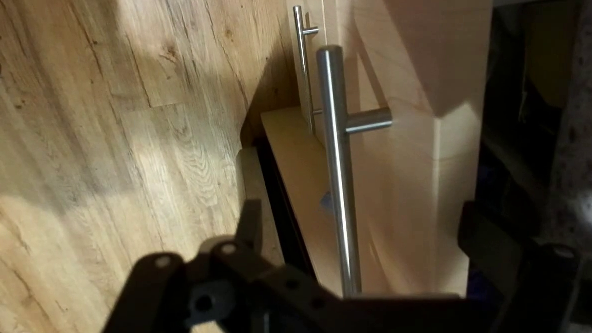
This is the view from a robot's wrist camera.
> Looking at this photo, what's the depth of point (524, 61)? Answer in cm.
20.4cm.
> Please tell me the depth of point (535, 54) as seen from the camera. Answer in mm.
197mm.
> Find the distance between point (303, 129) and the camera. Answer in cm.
76.4cm.
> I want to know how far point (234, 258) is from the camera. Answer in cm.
11.0cm.
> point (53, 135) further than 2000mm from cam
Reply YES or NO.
NO.
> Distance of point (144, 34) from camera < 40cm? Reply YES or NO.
NO.
